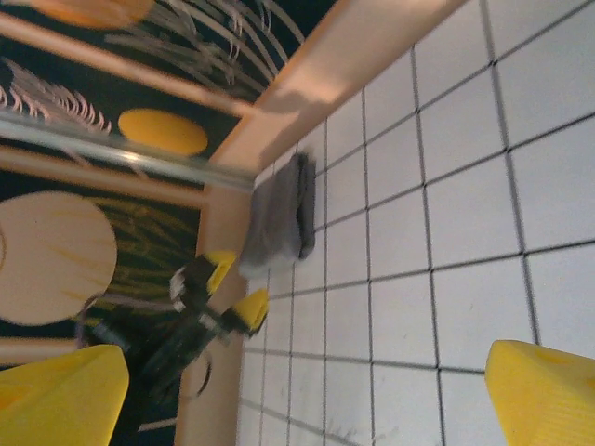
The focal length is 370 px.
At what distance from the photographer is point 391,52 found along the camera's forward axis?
0.52 metres

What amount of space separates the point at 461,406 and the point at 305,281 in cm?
31.9

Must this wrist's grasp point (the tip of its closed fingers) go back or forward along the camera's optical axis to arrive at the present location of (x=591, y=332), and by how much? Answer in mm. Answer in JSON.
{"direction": "forward", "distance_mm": 170}

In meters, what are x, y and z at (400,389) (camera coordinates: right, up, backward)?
(0.114, -0.180, -0.404)

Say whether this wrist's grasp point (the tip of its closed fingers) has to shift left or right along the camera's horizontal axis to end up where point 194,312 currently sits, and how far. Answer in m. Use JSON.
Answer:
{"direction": "left", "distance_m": 0.134}

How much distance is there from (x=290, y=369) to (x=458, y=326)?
0.34m

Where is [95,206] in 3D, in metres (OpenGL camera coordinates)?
(-0.422, 0.042, -0.762)

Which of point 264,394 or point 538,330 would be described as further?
point 264,394

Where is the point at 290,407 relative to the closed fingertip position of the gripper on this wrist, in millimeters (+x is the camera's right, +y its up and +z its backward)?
(-13, -256, -495)

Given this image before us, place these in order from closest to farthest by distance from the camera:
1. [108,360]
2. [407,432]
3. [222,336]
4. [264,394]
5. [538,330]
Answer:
1. [108,360]
2. [538,330]
3. [407,432]
4. [222,336]
5. [264,394]

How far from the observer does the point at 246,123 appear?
2.331 feet

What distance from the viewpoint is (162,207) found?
83.0cm

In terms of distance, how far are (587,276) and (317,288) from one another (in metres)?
0.36

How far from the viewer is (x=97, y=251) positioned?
0.74 metres

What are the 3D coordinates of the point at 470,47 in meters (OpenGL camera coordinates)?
(0.191, 0.197, -0.401)

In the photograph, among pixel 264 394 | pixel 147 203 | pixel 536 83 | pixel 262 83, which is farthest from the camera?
pixel 147 203

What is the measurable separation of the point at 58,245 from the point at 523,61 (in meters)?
0.80

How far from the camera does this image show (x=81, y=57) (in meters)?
0.56

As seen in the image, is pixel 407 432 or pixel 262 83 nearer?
pixel 407 432

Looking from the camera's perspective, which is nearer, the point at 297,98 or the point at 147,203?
the point at 297,98

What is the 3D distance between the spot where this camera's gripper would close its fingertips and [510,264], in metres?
0.29

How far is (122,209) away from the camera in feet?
2.58

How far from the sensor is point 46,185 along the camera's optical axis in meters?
0.73

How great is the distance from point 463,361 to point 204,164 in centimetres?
70.8

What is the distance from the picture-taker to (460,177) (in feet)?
1.26

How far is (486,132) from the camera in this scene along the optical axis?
366 mm

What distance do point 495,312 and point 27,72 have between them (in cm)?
75.0
